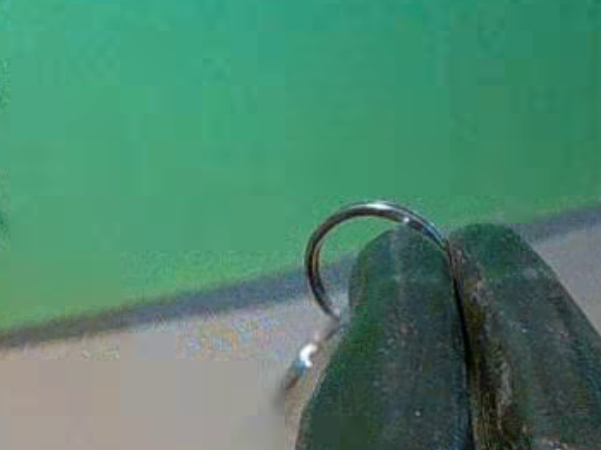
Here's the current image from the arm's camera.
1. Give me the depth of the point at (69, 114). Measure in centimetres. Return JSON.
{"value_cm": 45}
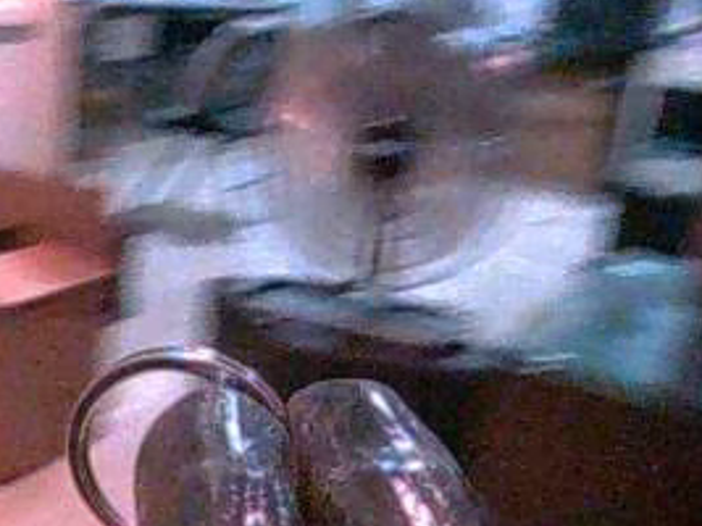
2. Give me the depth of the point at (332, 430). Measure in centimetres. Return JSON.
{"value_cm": 9}
